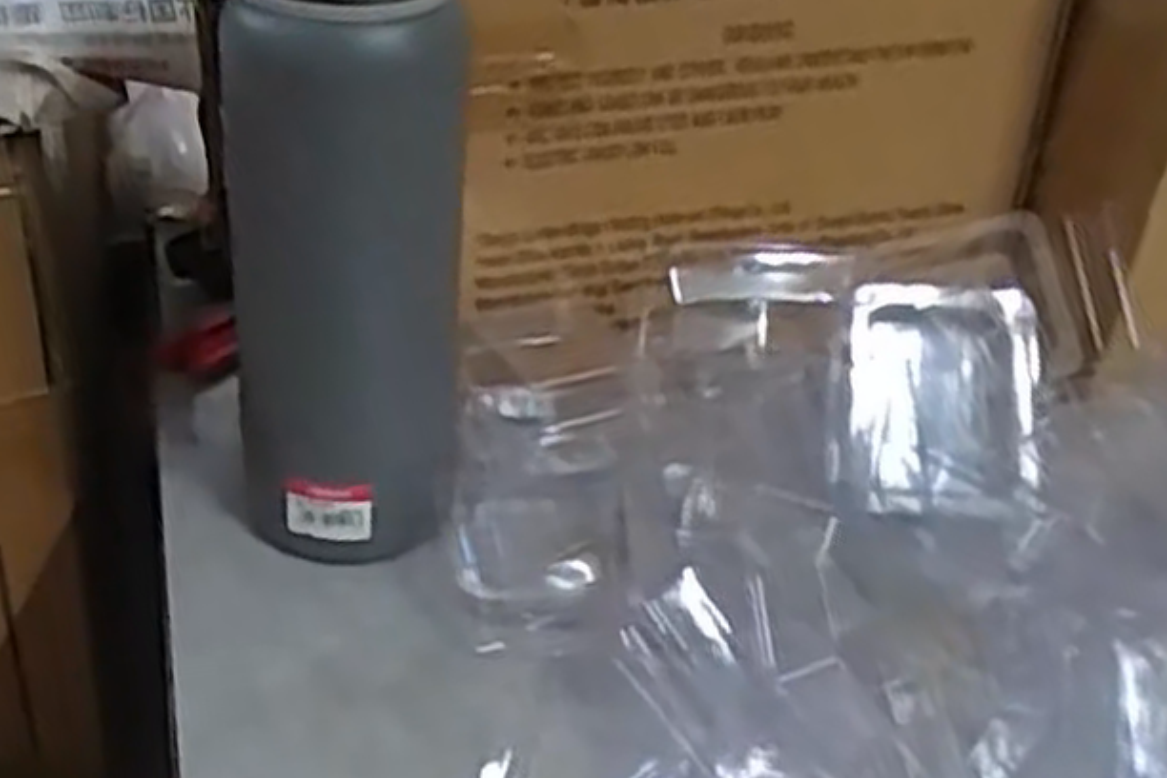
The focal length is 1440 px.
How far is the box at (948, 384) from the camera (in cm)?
57.7
